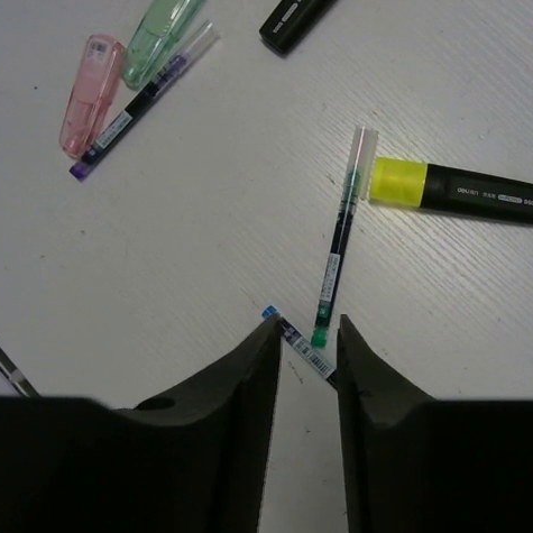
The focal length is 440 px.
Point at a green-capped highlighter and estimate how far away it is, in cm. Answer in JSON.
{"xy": [167, 17], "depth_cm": 29.5}
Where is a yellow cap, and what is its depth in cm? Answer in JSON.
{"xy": [397, 180], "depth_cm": 26.4}
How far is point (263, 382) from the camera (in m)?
0.112
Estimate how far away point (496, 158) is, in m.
0.273
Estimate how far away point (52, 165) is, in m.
0.312
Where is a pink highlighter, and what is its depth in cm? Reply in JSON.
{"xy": [100, 66], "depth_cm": 29.8}
